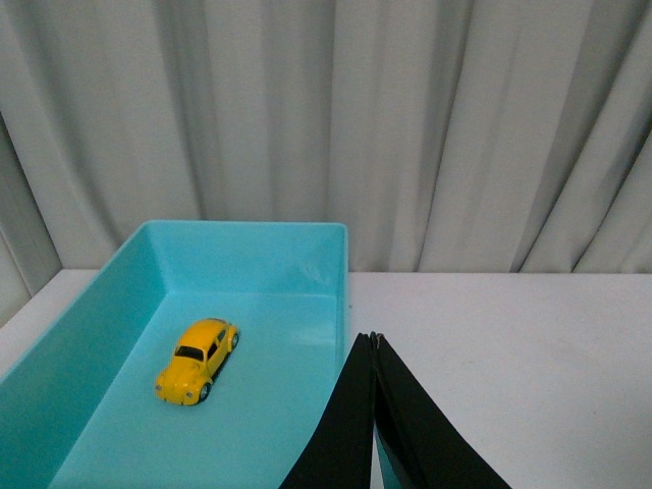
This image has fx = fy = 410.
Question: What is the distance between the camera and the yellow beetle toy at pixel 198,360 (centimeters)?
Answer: Approximately 39 centimeters.

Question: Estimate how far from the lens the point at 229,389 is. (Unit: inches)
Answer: About 16 inches.

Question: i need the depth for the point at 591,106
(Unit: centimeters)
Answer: 46 centimeters, roughly.

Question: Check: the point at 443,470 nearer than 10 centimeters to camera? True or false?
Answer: True.

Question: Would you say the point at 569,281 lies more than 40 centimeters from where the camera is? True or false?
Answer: True.

